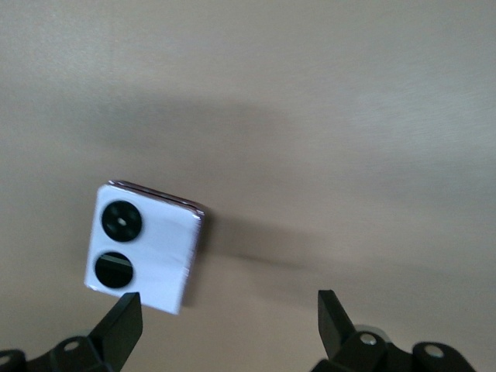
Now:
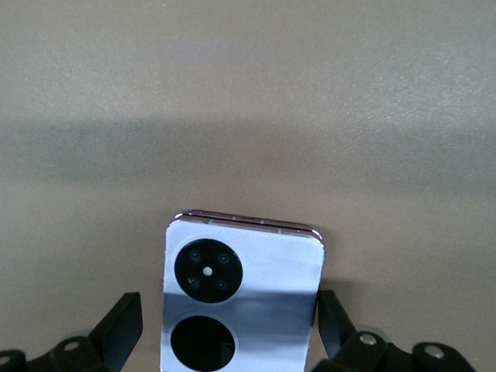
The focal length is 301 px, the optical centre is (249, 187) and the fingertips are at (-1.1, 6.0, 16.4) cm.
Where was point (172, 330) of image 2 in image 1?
[95, 258]
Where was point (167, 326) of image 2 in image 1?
[92, 255]
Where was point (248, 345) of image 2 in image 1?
[142, 274]
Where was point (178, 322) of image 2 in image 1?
[100, 253]
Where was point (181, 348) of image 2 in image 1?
[100, 271]
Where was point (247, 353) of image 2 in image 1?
[141, 279]
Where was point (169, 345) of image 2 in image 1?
[92, 268]
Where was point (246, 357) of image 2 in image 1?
[140, 282]
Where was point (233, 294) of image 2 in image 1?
[136, 239]
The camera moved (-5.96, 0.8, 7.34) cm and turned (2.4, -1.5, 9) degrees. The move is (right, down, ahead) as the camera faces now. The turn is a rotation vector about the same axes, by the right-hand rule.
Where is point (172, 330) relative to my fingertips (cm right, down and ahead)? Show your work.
In image 1: (95, 258)
Lens distortion: small
Corrected for the turn = (95, 258) rotated by (-2.4, 1.5, -9) degrees = (117, 293)
Shift in x = 117 − 172 = -55 px
Pixels from centre = 117 − 249 = -132 px
Depth = (focal length × move right − pixels from centre × move ahead) ÷ shift = (301 × (-5.96) − (-132) × 7.34) ÷ (-55) = (-1793.96 − (-968.88)) ÷ (-55) = -825.08 ÷ (-55) = 15.0 cm
Right of the camera ≈ -3.9 cm
Down from the camera ≈ 7.2 cm
From the fingertips = (right, down, depth) − fingertips = (-3.9, 7.2, 15.0) − (-1.1, 6.0, 16.4) = (-2.8, 1.2, -1.4) cm
Between the fingers? maybe
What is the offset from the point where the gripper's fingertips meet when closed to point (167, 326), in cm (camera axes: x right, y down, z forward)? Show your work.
In image 1: (92, 255)
Lens distortion: small
Corrected for the turn = (92, 255) rotated by (-2.4, 1.5, -9) degrees = (114, 291)
Shift in x = 114 − 167 = -53 px
Pixels from centre = 114 − 249 = -135 px
Depth = (focal length × move right − pixels from centre × move ahead) ÷ shift = (301 × (-5.96) − (-135) × 7.34) ÷ (-53) = (-1793.96 − (-990.9)) ÷ (-53) = -803.06 ÷ (-53) = 15.2 cm
Right of the camera ≈ -4.2 cm
Down from the camera ≈ 7.1 cm
From the fingertips = (right, down, depth) − fingertips = (-4.2, 7.1, 15.2) − (-1.1, 6.0, 16.4) = (-3.1, 1.1, -1.2) cm
Between the fingers? maybe
